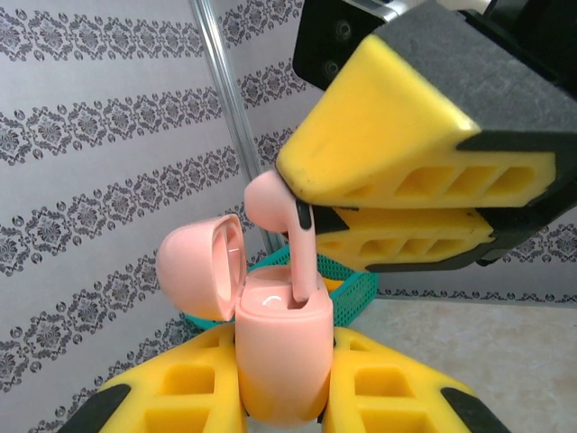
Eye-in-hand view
Prompt: Compared with the pink charging case at pixel (284, 356), is pixel (86, 219) farther from the camera?
1: Yes
2: No
Response: 1

Prompt: Figure out whether the pale pink earbud at pixel (302, 262) or pixel (87, 110) is nearer the camera.
1: pixel (87, 110)
2: the pale pink earbud at pixel (302, 262)
Response: 2

Prompt: Which one is more in the foreground, pixel (501, 399) or pixel (200, 176)?
1: pixel (501, 399)
2: pixel (200, 176)
Response: 1

Prompt: Could you work out the distance between the pale pink earbud at pixel (302, 262) and the pink charging case at pixel (284, 356)?
1: 3.2 centimetres
2: 2.0 centimetres
Response: 2

Prompt: Does the camera see pixel (558, 41) at a greater distance than pixel (106, 325)?
1: No
2: Yes
Response: 1

Prompt: Taking depth into account, what's the distance between pixel (558, 41) and pixel (380, 70)?
1: 0.6 centimetres
2: 2.6 centimetres
3: 1.2 centimetres
4: 5.8 centimetres
Response: 4

